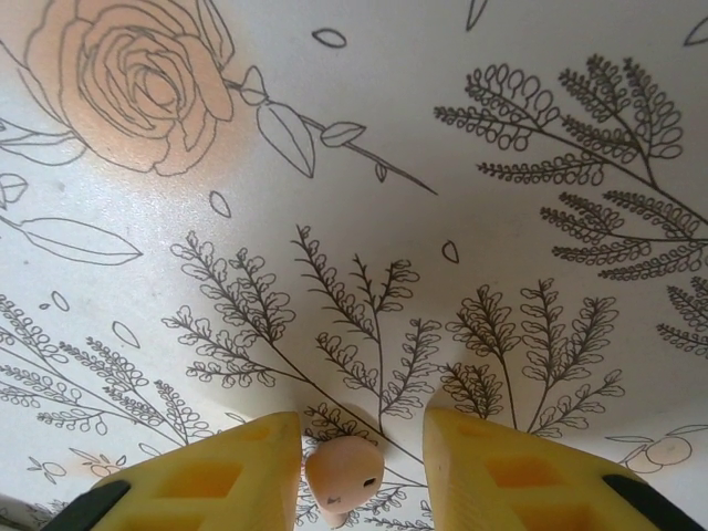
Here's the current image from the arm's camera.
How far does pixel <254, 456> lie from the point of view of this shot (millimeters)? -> Around 71 mm.
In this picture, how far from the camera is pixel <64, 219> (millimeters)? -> Around 72 mm.
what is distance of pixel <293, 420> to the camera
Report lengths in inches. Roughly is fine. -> Around 3 in.
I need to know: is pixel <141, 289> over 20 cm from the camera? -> No.
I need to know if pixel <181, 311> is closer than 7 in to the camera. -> Yes.
